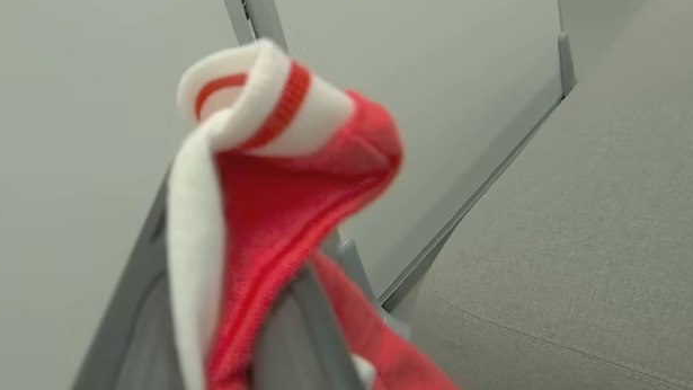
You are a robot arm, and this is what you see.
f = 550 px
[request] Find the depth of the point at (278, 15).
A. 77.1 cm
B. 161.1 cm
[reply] A
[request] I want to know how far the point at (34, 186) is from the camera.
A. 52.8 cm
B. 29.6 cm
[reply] A
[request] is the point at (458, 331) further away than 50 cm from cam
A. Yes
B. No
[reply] A
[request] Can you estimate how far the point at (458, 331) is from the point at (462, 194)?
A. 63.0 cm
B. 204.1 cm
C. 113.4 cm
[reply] A
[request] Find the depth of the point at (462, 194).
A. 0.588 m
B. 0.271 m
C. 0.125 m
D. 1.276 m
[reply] D
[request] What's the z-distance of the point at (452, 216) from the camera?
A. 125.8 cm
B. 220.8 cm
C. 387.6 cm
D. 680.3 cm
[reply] A
